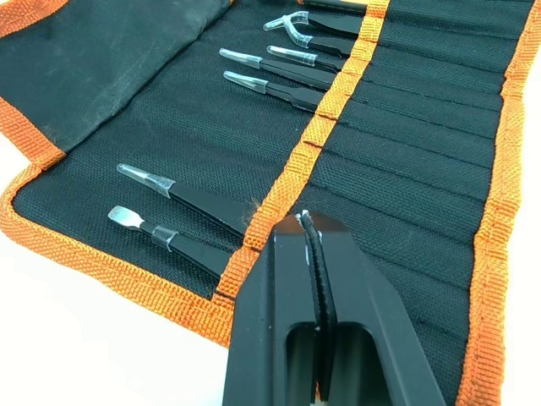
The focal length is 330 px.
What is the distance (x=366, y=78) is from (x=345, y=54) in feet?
0.050

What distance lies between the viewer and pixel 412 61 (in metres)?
0.148

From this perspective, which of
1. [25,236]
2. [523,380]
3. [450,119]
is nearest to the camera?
[523,380]

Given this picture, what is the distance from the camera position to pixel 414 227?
107mm

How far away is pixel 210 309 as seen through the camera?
94 mm

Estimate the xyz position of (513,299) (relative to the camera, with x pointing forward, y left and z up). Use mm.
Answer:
(90, -67, -27)

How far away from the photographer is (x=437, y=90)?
140 millimetres

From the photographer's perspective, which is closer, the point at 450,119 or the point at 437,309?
the point at 437,309

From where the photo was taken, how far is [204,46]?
0.167 meters

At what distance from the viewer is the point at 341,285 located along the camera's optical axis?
6.4 cm

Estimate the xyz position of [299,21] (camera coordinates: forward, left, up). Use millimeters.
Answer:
(165, -15, 90)

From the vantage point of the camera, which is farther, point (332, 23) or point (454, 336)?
point (332, 23)

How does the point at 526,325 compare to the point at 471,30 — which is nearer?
the point at 526,325

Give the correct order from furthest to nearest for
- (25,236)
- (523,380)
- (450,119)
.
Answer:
(450,119), (25,236), (523,380)

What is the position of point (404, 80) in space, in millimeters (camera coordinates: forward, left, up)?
(145, -59, 53)

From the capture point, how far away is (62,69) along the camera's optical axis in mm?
146

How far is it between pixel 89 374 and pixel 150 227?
0.148 ft

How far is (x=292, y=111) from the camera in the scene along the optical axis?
143mm

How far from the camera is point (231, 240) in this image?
108mm

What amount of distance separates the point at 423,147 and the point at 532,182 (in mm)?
36

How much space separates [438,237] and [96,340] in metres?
0.107

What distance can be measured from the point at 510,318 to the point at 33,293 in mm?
137

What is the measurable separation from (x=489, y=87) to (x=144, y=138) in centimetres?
14.7
